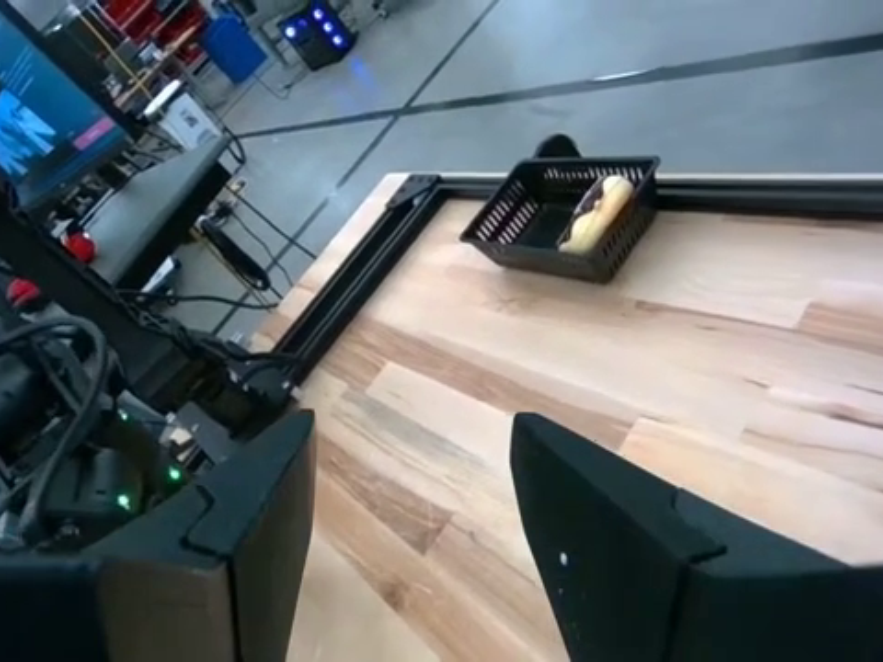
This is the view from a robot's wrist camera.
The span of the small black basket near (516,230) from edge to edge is 16 cm.
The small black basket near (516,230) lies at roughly 62 cm from the camera.
